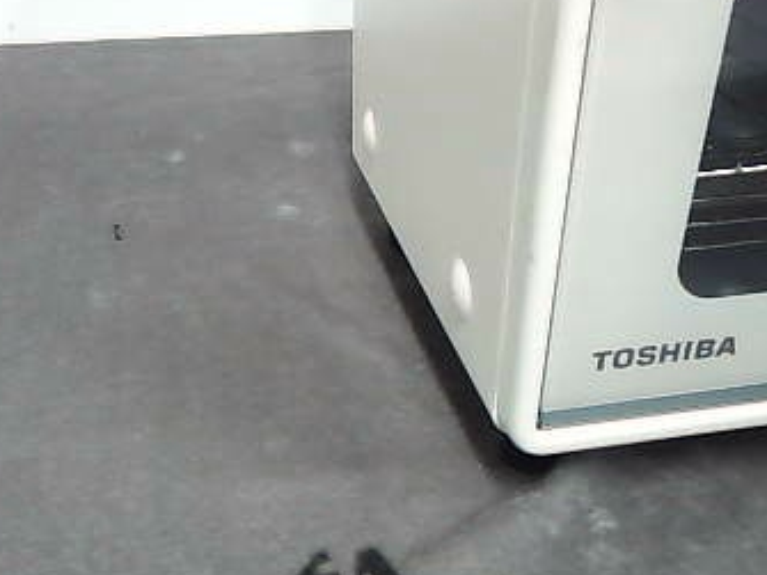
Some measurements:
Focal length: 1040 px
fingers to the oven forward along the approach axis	4.9in
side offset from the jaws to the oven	3.2in right
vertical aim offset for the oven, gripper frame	2.0in up
